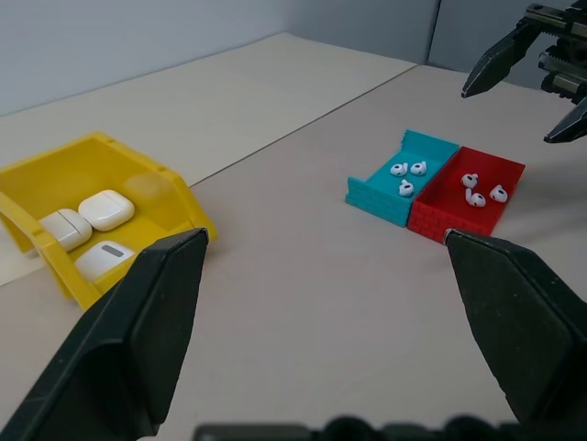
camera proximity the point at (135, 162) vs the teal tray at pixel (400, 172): The point at (135, 162)
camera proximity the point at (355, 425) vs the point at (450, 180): The point at (355, 425)
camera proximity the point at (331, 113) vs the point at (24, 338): The point at (24, 338)
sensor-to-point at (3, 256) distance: 31 centimetres
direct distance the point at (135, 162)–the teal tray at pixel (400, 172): 27 centimetres
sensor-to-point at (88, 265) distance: 28 centimetres
